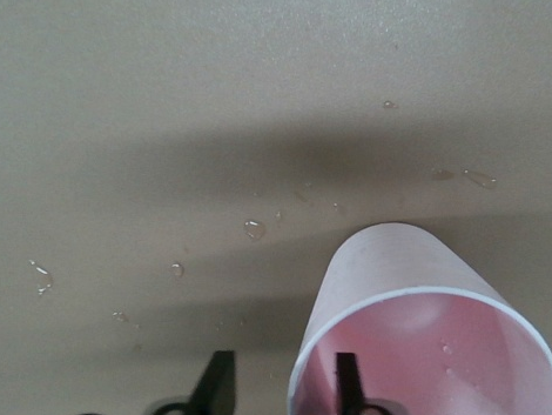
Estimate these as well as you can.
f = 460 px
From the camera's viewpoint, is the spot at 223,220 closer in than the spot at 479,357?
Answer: No.
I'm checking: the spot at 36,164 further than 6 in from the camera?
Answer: Yes.
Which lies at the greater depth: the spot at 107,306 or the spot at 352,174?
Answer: The spot at 107,306.
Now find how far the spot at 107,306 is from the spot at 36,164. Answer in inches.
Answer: 2.8 in.
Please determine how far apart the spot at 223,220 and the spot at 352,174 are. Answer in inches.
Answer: 2.4 in.
